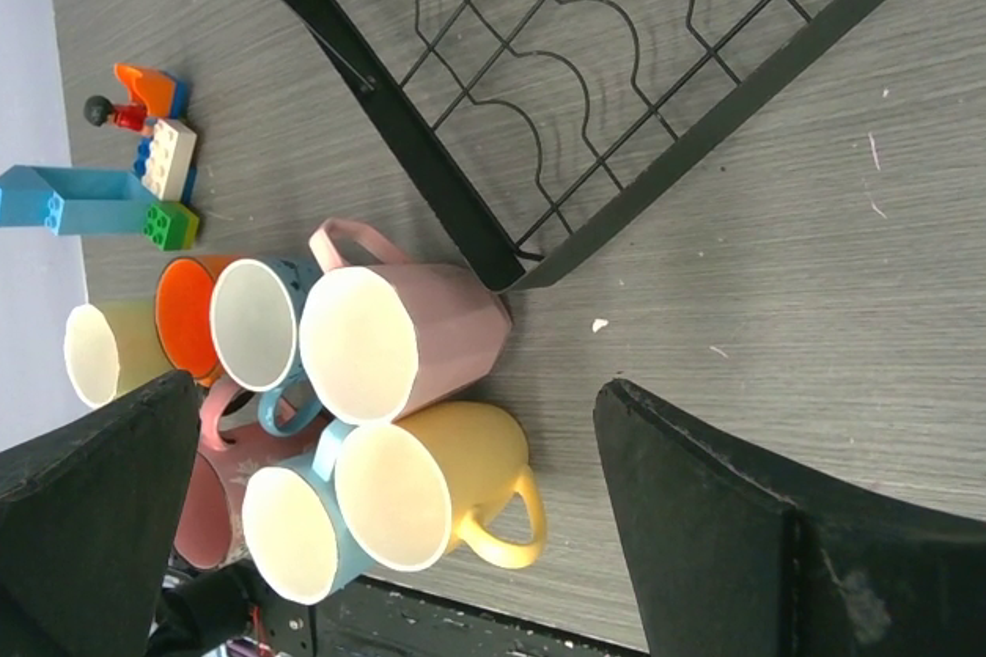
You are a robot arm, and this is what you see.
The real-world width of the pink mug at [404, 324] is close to 105 millimeters.
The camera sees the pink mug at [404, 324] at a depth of 333 millimeters.
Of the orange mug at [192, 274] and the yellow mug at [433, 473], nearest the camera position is the yellow mug.
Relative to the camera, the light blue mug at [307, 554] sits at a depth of 398 millimeters.
